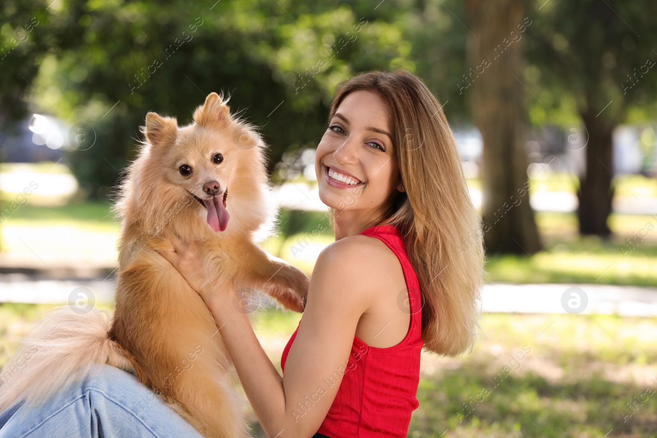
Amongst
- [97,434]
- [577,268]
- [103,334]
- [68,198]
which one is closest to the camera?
[97,434]

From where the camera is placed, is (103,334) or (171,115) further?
(171,115)

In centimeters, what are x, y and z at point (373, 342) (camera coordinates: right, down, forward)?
(18, 49, 221)

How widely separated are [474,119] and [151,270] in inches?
432

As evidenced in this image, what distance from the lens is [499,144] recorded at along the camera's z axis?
11.3 metres

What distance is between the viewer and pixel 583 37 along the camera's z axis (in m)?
13.9

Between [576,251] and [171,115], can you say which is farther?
[576,251]

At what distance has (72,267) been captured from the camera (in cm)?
945

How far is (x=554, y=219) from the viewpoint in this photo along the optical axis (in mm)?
18703

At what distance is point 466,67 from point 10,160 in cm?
2383

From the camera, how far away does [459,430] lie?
4.40 m

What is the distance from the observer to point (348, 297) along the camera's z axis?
2.11 m

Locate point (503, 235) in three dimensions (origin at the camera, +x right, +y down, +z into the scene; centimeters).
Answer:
(375, 36, 1188)

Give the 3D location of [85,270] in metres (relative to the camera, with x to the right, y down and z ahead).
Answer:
(-4.13, 0.87, 9.41)

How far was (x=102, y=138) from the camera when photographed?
17906mm

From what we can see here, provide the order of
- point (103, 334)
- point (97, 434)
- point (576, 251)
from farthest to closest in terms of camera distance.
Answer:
point (576, 251) > point (103, 334) > point (97, 434)

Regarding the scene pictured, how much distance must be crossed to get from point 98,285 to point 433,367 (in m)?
5.25

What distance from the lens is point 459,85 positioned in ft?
49.4

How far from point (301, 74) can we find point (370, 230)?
5340mm

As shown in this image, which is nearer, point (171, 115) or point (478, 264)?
point (478, 264)

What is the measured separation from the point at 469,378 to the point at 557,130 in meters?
26.9

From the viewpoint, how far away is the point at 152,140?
2.90 metres

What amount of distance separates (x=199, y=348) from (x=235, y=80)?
5.31 meters
